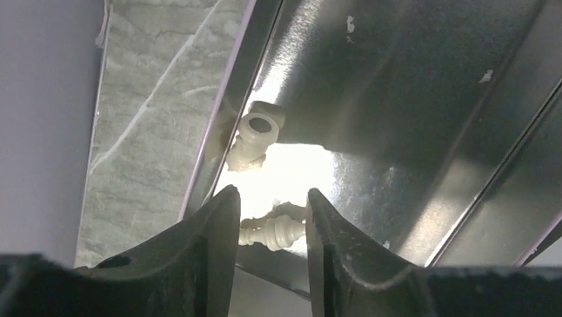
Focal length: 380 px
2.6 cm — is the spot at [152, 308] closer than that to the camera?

No.

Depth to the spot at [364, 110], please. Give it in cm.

16.1 cm.

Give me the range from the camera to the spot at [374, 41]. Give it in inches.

5.9 in.

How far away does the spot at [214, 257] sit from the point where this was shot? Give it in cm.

9.6 cm.

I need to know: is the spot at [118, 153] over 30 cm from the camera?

No.

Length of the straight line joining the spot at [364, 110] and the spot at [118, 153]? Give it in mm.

127 mm.

